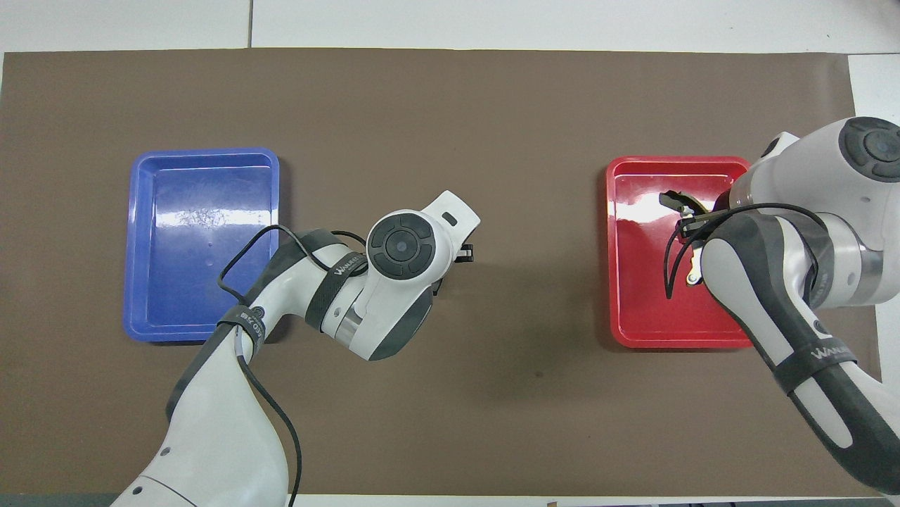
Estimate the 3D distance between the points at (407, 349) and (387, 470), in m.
0.202
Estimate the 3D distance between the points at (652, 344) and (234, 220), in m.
0.759
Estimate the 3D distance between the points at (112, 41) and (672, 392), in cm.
121.5
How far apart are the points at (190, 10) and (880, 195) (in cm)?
108.3
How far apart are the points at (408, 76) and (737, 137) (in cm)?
61.6
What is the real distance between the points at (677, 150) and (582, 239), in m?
0.243
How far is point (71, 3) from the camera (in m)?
0.925
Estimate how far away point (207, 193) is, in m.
0.873
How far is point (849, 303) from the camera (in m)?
0.455
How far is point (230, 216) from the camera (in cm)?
86.3
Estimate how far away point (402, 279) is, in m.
0.484
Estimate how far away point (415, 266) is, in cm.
48.3
